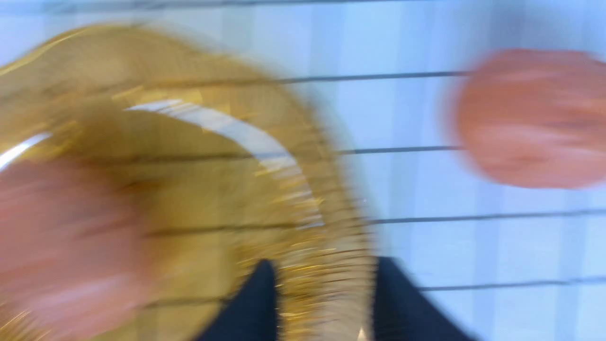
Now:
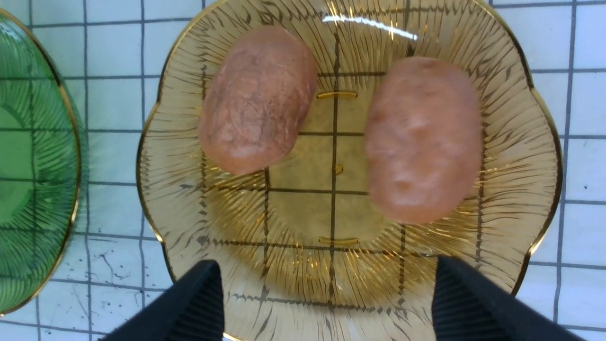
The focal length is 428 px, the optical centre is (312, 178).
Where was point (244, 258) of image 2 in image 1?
out of view
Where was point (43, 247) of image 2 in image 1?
out of view
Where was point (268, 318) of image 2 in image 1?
out of view
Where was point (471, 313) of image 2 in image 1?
on the gripper
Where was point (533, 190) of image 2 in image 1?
hidden
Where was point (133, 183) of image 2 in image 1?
out of view
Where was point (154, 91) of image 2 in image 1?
out of view
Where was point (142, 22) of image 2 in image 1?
out of view
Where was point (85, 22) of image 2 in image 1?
out of view
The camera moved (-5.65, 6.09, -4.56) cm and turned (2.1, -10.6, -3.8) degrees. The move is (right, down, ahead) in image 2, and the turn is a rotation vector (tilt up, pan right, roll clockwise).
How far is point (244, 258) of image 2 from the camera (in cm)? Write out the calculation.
Match in image 1: out of view, so can't triangulate
Depth ≈ 31.7 cm
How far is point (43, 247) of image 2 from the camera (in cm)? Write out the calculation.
Match in image 1: out of view, so can't triangulate
Depth ≈ 34.2 cm
